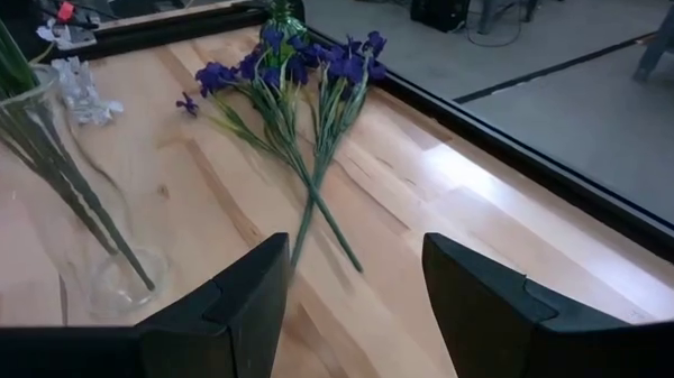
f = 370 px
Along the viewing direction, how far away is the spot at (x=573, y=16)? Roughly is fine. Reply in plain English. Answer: Somewhere near 320 cm.
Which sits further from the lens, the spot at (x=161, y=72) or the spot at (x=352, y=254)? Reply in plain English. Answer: The more distant is the spot at (x=161, y=72).
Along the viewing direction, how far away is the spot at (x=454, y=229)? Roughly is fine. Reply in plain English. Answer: 28 cm from the camera.
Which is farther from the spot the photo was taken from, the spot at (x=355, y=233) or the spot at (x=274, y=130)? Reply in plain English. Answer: That would be the spot at (x=274, y=130).
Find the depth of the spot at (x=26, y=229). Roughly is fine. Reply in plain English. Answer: Roughly 28 cm.
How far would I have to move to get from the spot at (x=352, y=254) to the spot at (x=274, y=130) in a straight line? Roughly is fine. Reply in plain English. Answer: Approximately 17 cm.
